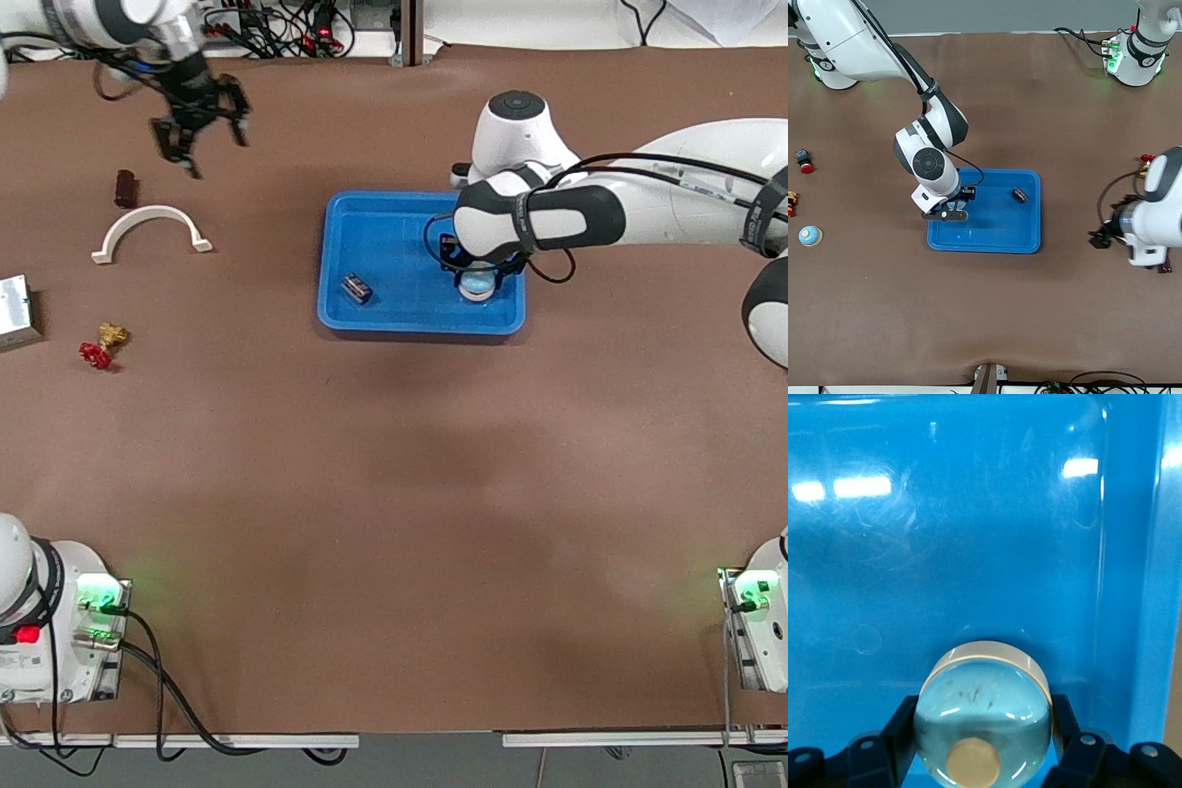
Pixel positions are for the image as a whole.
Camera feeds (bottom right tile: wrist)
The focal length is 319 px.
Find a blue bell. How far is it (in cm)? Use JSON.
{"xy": [983, 717], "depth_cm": 12.0}
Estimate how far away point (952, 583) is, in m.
0.151
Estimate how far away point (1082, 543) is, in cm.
14.1
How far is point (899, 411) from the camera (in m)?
0.133
